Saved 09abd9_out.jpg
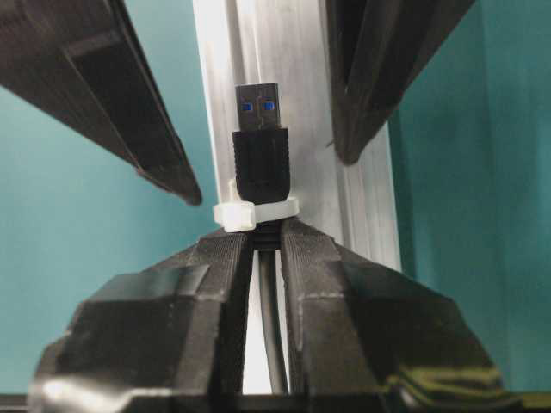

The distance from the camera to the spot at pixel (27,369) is 22.6 centimeters.
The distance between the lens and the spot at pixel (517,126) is 20.9 centimeters.
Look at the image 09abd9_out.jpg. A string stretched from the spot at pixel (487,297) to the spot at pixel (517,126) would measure 6.6 centimeters.
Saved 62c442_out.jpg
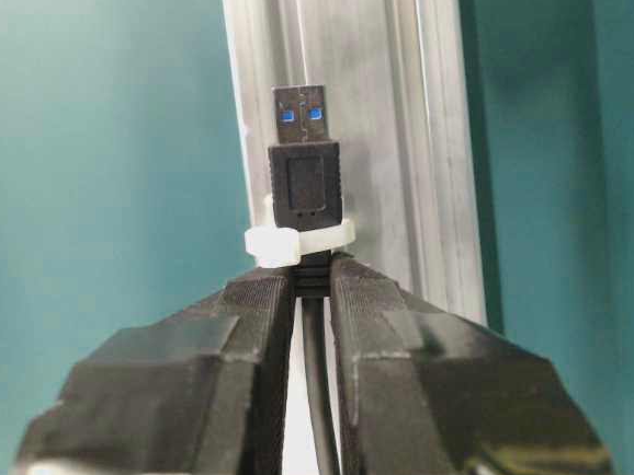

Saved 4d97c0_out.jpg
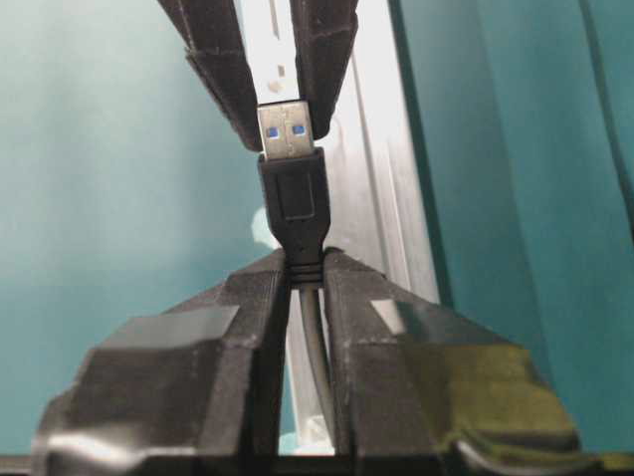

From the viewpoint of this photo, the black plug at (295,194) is 15.6 centimeters away.
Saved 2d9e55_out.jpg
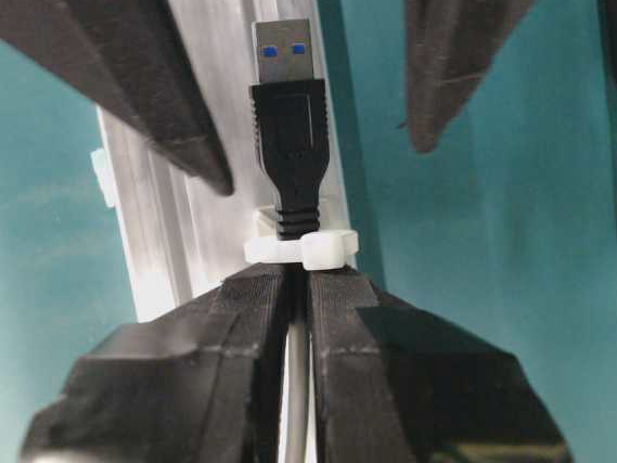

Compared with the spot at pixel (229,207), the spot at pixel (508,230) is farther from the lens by 3.3 centimeters.
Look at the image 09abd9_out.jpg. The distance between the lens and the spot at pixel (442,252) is 21.5 centimeters.
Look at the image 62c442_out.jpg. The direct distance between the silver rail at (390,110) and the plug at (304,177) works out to 4.9 centimeters.
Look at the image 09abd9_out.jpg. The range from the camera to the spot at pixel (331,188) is 19.8 centimeters.
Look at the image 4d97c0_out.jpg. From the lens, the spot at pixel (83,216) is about 28.3 centimeters away.
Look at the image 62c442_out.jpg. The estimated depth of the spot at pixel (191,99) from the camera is 21.2 centimeters.
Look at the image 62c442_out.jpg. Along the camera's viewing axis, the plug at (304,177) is 15.5 centimeters out.
